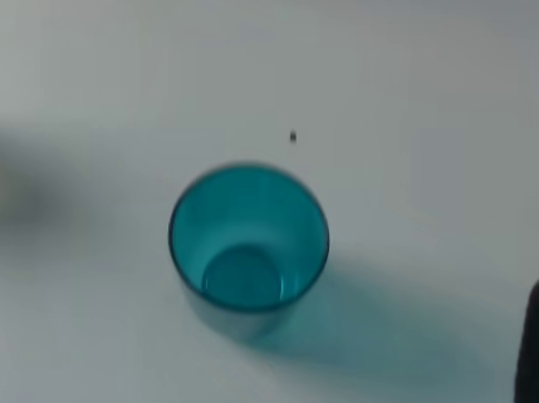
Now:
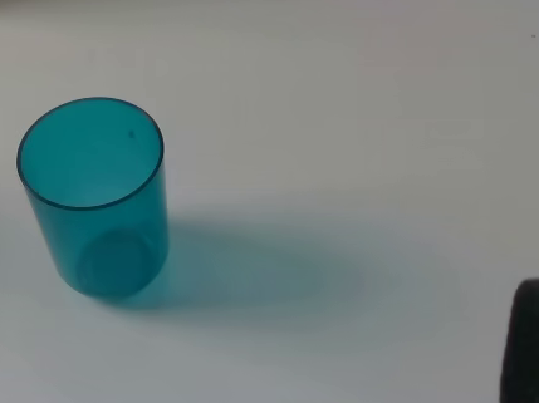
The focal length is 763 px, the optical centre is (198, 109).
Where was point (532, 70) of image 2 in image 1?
out of view
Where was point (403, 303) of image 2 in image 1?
out of view
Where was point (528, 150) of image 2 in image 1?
out of view
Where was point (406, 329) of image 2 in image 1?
out of view
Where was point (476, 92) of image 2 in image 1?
out of view
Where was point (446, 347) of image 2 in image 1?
out of view
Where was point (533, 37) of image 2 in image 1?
out of view
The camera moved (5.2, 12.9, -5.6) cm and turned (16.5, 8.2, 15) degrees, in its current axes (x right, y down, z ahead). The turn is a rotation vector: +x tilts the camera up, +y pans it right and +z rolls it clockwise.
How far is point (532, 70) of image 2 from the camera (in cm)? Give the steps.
Same point in image 1: out of view, so can't triangulate
Depth by eye ≈ 51.2 cm
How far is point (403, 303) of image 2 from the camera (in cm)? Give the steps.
Same point in image 1: out of view, so can't triangulate
Depth by eye ≈ 39.6 cm
